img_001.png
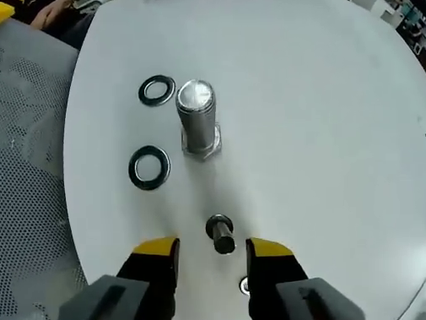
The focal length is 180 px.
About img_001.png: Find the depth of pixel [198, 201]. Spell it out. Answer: Thirteen centimetres.
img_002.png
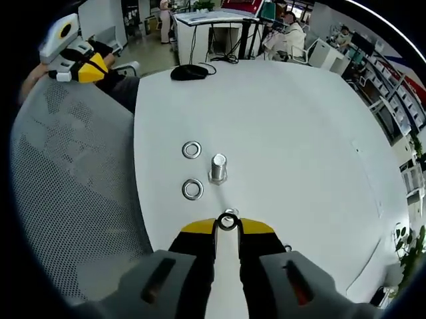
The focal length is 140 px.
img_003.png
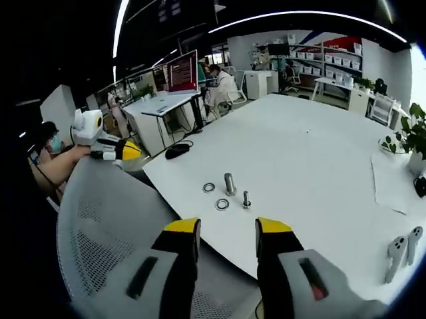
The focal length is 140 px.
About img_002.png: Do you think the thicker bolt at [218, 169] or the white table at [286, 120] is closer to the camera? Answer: The thicker bolt.
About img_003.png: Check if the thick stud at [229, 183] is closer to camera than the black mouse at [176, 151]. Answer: Yes.
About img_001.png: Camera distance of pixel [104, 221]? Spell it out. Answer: Thirteen centimetres.
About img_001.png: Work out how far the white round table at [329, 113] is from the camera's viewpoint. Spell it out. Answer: Fifteen centimetres.
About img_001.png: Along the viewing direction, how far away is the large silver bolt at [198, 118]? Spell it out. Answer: Eight centimetres.
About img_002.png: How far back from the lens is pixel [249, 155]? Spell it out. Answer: Twenty-six centimetres.
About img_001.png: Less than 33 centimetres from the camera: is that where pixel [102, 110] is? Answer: Yes.
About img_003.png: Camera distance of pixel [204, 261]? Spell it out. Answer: Twenty-five centimetres.
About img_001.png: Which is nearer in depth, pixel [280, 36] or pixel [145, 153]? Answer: Pixel [145, 153].
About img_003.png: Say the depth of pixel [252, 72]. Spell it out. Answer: Three hundred twenty centimetres.
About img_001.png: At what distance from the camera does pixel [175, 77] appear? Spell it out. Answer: Sixteen centimetres.
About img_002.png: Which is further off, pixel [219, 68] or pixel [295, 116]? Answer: Pixel [219, 68].
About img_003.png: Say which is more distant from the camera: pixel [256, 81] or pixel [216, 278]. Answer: Pixel [256, 81].
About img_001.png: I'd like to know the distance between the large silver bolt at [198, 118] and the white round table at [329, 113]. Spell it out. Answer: Fifteen centimetres.
